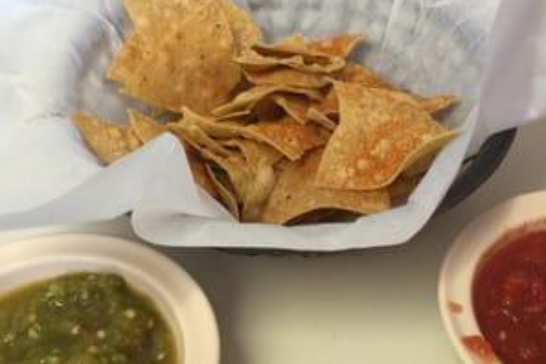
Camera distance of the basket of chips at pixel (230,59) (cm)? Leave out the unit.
58
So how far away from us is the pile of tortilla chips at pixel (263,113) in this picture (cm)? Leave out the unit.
57
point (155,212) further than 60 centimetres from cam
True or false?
false
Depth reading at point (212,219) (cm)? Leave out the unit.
48
